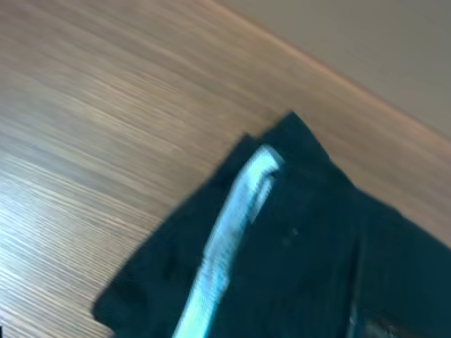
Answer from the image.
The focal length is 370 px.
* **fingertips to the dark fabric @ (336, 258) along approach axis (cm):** 20.4
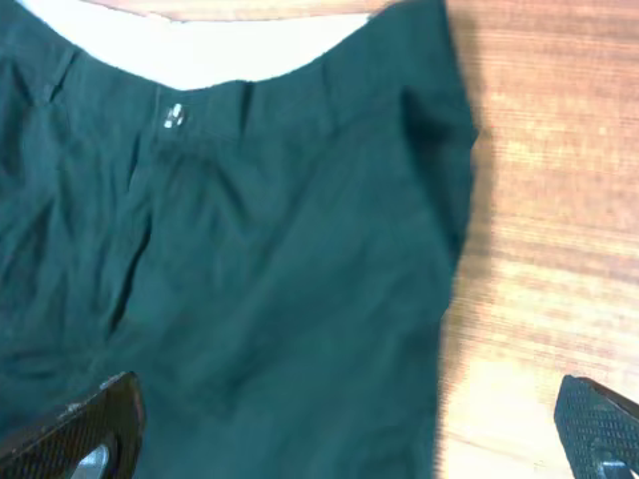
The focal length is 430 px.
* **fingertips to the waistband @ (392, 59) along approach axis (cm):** 20.9
